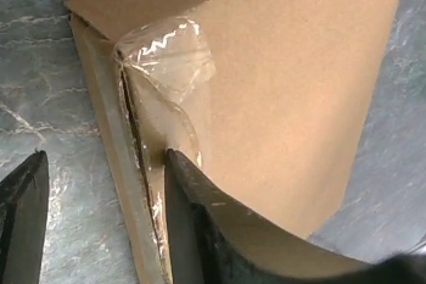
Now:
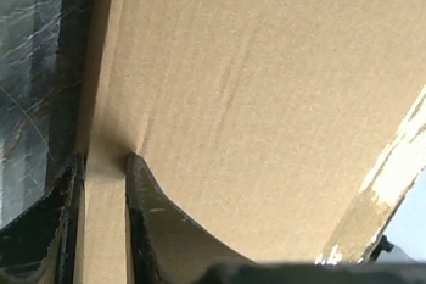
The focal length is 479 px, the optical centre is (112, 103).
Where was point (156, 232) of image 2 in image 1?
on the gripper
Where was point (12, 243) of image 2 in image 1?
on the gripper
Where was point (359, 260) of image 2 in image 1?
on the gripper
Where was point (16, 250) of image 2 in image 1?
on the gripper
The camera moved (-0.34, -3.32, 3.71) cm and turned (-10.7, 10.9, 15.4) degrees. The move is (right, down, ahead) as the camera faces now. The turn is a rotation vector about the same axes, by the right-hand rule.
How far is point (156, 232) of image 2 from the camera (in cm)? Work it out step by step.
Same point in image 1: it moves with the camera, so can't triangulate
Depth ≈ 8.6 cm
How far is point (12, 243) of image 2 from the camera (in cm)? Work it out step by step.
Same point in image 1: it moves with the camera, so can't triangulate
Depth ≈ 8.1 cm
